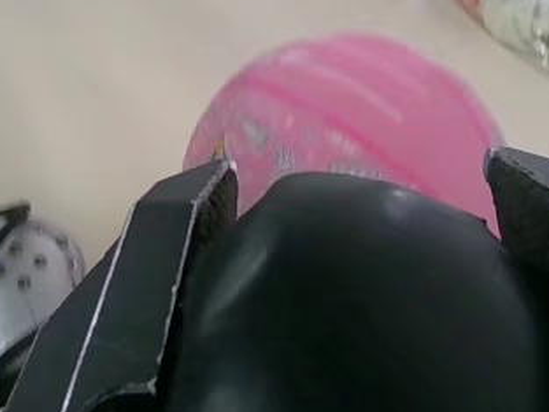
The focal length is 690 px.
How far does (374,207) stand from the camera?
72 millimetres

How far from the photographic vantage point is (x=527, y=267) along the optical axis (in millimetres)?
74

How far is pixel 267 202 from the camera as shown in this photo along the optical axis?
0.246 ft

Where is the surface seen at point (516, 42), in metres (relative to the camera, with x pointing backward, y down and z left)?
(-0.676, -0.166, -0.248)

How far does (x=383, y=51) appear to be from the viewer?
12.69 inches

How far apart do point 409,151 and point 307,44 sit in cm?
8.2

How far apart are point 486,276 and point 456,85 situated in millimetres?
270

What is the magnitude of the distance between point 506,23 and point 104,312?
2.261 feet

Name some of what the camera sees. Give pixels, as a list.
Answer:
- black T-handle (349, 367)

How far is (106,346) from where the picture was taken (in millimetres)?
63

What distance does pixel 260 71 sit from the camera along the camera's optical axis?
12.96 inches

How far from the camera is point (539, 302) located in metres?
0.07

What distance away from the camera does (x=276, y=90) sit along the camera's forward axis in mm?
311

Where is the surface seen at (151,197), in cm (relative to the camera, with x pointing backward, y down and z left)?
(-7.8, -0.1, 1.4)
